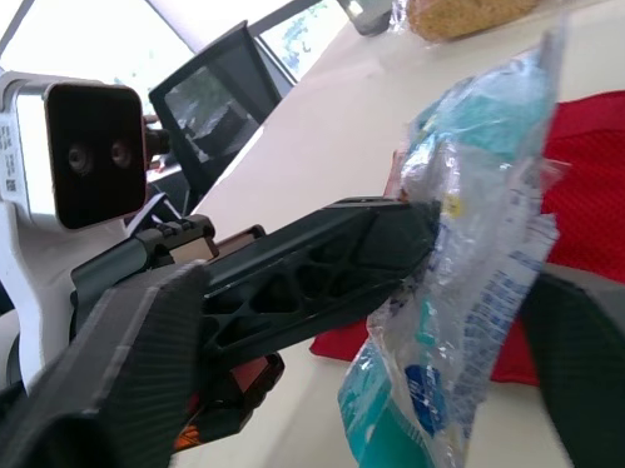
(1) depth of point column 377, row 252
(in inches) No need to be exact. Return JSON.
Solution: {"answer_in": 4}
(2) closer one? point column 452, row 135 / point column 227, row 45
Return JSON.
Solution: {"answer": "point column 452, row 135"}
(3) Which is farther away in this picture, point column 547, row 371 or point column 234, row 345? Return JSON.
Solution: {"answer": "point column 234, row 345"}
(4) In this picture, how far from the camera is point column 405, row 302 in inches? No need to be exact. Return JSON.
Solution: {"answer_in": 4}
